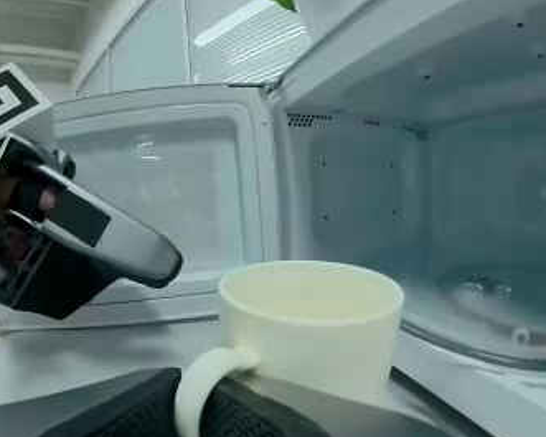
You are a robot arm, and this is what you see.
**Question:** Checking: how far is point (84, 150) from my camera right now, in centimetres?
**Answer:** 19.8 cm

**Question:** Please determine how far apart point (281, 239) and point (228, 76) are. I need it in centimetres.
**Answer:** 102.1 cm

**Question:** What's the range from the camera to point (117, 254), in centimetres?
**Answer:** 10.4 cm

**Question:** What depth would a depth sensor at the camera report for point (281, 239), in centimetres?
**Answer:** 27.2 cm

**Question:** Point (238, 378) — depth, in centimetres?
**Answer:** 8.6 cm

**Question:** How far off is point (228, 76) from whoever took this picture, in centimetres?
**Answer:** 103.6 cm

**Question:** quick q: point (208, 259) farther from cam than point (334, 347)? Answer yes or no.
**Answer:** yes

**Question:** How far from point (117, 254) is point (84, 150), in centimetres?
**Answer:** 16.7 cm

